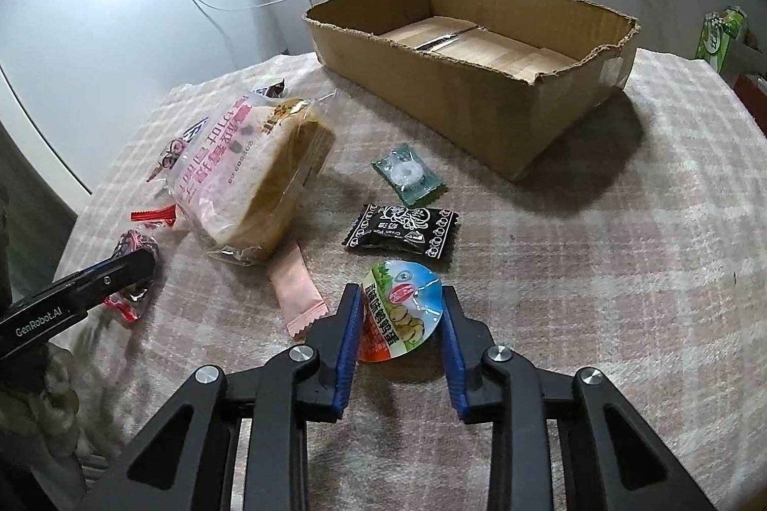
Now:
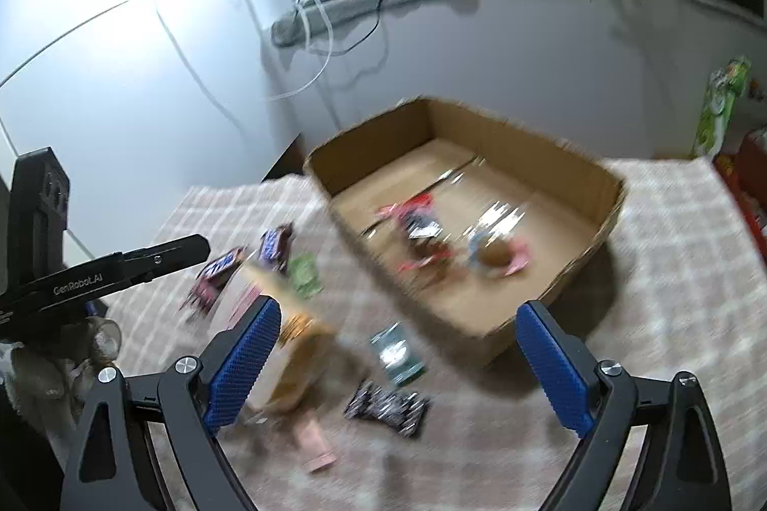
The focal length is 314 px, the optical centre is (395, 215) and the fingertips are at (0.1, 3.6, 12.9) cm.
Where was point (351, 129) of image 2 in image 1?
out of view
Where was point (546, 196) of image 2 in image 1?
[554, 51]
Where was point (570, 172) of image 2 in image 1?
[579, 25]
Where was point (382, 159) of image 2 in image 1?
[381, 29]
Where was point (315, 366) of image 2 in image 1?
[307, 174]
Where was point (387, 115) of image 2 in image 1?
out of view
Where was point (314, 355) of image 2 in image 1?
[307, 154]
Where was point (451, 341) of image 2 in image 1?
[472, 154]
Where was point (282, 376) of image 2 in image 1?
[264, 181]
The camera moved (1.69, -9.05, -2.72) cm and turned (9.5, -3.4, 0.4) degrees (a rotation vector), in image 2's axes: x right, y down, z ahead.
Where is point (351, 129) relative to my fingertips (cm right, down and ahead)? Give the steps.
Same point in image 1: out of view, so can't triangulate
Depth by eye ≈ 32.3 cm
Right of the camera ≈ -4.8 cm
Down from the camera ≈ -9.2 cm
From the fingertips = (right, down, depth) - fingertips = (-4.8, -9.2, 32.3) - (0.1, 3.6, 12.9) = (-4.9, -12.8, 19.4) cm
Would closing now pinch that exact spot? no
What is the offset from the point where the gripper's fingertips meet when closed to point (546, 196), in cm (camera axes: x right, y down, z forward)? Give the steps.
Same point in image 1: (554, 51)
Lens distortion: too large to triangulate
Depth by eye ≈ 26.2 cm
Right of the camera ≈ 13.8 cm
Down from the camera ≈ -1.7 cm
From the fingertips = (right, down, depth) - fingertips = (13.8, -1.7, 26.2) - (0.1, 3.6, 12.9) = (13.7, -5.3, 13.3) cm
Would closing now pinch that exact spot? no
